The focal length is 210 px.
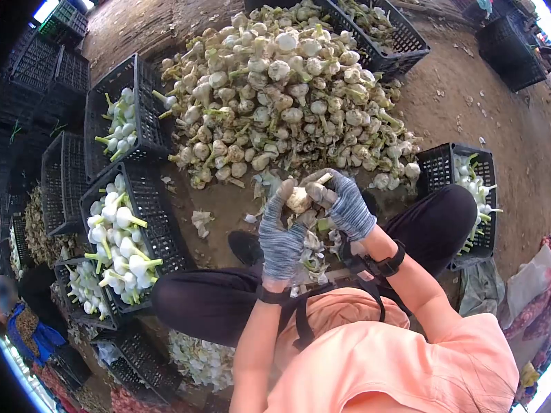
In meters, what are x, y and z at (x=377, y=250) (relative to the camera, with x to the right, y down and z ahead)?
(0.161, 0.071, 0.305)

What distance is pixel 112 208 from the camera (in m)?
0.52

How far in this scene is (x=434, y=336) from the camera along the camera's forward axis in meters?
0.20

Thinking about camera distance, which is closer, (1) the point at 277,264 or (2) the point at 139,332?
(1) the point at 277,264

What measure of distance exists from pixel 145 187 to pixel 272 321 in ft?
2.00

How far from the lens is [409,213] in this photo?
439 mm

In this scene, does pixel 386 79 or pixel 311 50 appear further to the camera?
pixel 386 79

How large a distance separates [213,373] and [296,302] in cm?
63.3

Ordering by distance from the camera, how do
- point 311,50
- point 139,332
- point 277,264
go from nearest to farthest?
1. point 277,264
2. point 311,50
3. point 139,332

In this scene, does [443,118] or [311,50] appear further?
[443,118]

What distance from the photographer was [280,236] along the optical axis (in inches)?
12.30

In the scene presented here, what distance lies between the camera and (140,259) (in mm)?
507

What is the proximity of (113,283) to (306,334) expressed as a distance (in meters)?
0.64

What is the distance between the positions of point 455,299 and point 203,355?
1272mm

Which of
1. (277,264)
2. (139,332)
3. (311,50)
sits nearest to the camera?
(277,264)

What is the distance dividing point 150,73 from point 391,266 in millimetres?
1054

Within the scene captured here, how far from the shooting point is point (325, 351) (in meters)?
0.24

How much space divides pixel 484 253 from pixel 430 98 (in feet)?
2.65

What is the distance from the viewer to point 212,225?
76.2cm

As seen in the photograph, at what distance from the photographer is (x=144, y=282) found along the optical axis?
21.32 inches

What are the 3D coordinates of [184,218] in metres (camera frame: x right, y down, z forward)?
(-0.353, 0.043, 0.768)

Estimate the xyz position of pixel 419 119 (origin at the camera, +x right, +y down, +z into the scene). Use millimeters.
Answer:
(667, -420, 764)

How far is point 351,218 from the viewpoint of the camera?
0.29 meters
